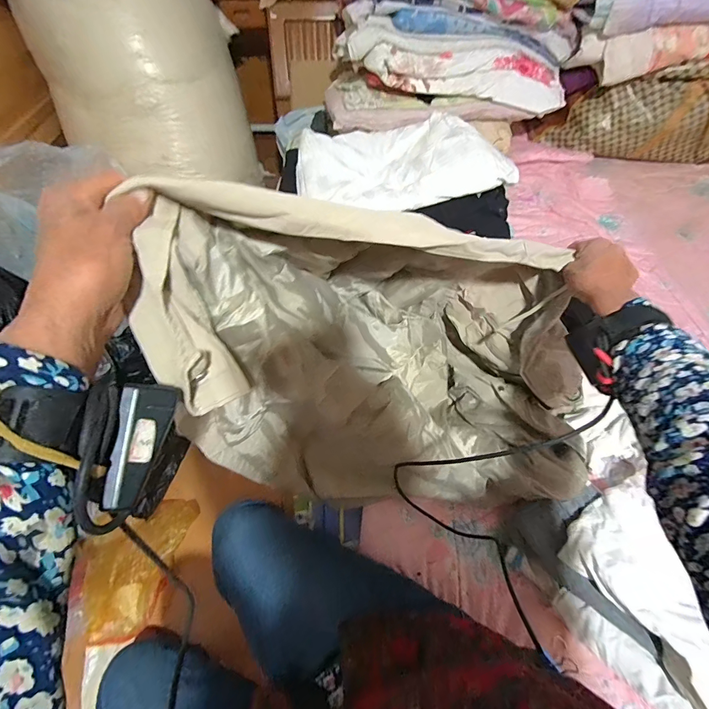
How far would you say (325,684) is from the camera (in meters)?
0.379

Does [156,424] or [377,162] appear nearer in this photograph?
[156,424]

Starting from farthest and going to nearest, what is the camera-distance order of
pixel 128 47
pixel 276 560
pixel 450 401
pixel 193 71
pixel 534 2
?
pixel 193 71, pixel 128 47, pixel 534 2, pixel 450 401, pixel 276 560

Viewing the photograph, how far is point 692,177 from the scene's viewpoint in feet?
3.966

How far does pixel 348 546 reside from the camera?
1.925 ft

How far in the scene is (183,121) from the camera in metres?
1.190

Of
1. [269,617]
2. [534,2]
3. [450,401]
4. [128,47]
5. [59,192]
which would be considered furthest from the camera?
[128,47]

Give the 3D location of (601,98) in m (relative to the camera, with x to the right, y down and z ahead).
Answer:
(0.745, -0.779, 1.101)

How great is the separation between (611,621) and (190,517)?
0.948 metres

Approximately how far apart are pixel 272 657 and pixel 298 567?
0.113 meters

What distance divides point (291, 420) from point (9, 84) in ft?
5.134

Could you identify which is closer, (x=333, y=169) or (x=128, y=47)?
(x=333, y=169)

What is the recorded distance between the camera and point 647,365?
1.129 feet

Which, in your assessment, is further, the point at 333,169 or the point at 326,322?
the point at 333,169

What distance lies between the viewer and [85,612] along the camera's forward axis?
900 mm

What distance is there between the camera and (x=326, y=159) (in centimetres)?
95.0

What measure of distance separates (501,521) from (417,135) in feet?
3.220

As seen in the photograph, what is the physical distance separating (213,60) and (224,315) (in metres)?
1.352

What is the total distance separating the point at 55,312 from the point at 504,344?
0.602 m

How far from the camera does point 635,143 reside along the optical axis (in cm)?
115.8

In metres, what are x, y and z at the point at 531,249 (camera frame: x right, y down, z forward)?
(0.211, -0.127, 0.442)

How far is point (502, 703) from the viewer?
24.6cm

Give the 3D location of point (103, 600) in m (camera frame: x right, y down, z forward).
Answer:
(-0.608, 0.590, 0.912)
